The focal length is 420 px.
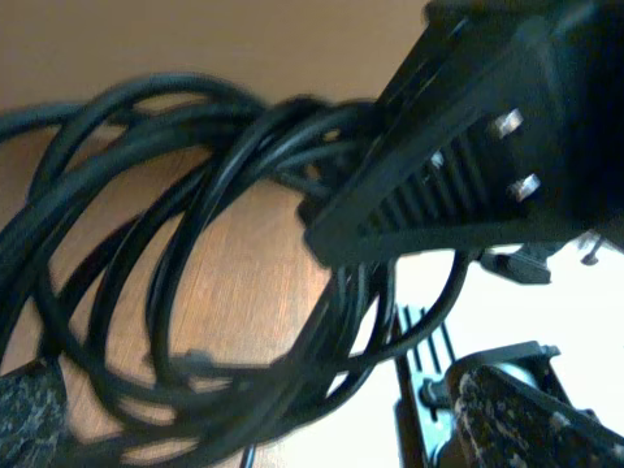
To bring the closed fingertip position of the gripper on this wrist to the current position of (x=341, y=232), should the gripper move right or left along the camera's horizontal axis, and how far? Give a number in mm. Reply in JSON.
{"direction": "right", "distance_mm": 18}

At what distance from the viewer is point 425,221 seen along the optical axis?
5.07 inches

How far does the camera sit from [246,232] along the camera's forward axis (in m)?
0.611

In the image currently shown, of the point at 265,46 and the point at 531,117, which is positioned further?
the point at 265,46

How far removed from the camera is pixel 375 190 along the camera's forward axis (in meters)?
0.121

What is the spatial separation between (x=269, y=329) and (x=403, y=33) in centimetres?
49.3

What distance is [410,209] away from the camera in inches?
4.99

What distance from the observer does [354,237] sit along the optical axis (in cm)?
12.9

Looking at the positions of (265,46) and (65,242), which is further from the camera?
(265,46)

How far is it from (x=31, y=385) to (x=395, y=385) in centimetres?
42.3

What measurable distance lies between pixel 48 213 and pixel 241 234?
523mm

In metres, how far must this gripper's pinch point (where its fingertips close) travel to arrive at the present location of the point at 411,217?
0.064

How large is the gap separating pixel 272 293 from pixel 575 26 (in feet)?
1.503

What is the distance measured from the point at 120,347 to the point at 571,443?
1.457ft

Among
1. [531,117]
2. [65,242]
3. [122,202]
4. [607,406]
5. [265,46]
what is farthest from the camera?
[265,46]

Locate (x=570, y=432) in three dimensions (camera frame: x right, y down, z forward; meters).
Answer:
(0.041, 0.032, 0.071)

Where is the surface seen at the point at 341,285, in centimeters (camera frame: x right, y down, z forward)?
(0.9, 1.7, 14.1)

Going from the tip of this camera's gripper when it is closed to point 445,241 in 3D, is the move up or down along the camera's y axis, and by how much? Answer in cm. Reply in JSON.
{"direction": "up", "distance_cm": 3.2}

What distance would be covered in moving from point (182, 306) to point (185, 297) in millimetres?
15

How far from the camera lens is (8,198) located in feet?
1.946

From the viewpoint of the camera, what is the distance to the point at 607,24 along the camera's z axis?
0.323 feet

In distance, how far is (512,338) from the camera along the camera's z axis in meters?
0.526

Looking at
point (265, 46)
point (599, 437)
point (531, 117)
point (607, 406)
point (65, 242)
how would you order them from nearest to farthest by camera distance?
point (599, 437) < point (531, 117) < point (607, 406) < point (65, 242) < point (265, 46)

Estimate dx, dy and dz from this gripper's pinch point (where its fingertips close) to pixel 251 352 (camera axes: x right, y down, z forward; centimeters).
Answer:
(-5.7, 9.5, 35.9)

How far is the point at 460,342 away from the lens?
1.659ft

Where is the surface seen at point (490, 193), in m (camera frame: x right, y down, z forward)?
(0.051, -0.012, 0.126)

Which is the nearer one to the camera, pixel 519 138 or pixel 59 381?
pixel 59 381
